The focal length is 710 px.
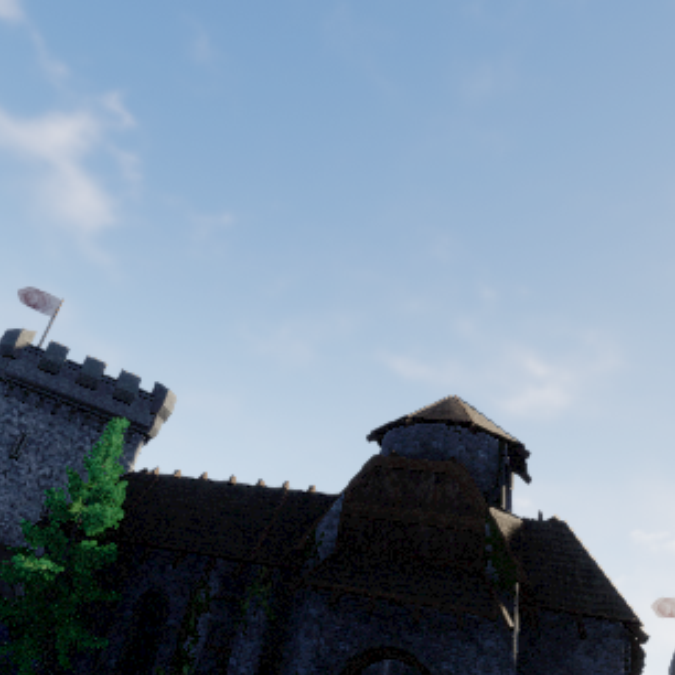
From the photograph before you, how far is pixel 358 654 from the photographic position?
21.8m

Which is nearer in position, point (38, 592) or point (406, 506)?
point (406, 506)

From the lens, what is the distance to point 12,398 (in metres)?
44.9

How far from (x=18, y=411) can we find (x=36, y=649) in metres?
24.0

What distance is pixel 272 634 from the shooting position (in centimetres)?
2591

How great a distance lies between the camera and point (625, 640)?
2371 cm

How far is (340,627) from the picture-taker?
2245 cm

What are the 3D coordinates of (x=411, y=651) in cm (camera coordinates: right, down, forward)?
(197, 825, 2142)

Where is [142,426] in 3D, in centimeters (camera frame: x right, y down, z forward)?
(-1283, 542, 4798)

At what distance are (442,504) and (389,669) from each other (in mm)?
11391

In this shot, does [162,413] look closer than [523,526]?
No

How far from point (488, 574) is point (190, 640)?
35.1 ft

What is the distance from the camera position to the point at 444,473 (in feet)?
78.2

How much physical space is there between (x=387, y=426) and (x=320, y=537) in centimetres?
681

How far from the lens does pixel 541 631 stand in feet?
78.3

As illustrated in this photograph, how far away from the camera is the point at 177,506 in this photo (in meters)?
29.9

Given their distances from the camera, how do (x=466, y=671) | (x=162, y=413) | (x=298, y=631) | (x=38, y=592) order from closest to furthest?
1. (x=466, y=671)
2. (x=298, y=631)
3. (x=38, y=592)
4. (x=162, y=413)

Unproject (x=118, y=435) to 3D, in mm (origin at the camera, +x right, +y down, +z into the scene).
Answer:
(-8549, 3550, 28504)

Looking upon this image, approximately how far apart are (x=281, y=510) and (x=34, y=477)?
2221 cm

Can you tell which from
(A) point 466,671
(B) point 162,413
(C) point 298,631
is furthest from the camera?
(B) point 162,413

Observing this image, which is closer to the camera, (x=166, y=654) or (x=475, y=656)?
(x=475, y=656)

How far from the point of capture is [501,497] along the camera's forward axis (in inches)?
1078

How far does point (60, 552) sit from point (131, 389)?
2154 centimetres
